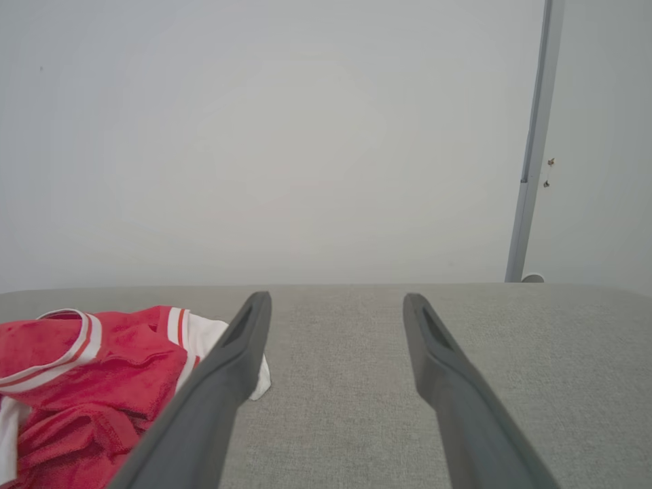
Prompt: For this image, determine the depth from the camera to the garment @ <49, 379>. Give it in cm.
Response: Approx. 22.4 centimetres

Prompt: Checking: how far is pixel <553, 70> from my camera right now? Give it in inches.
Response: Approx. 19.2 inches

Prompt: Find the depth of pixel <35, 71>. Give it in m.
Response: Approx. 0.533 metres

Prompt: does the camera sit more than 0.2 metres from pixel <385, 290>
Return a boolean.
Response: True

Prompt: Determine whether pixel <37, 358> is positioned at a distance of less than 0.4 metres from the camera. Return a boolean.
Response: True

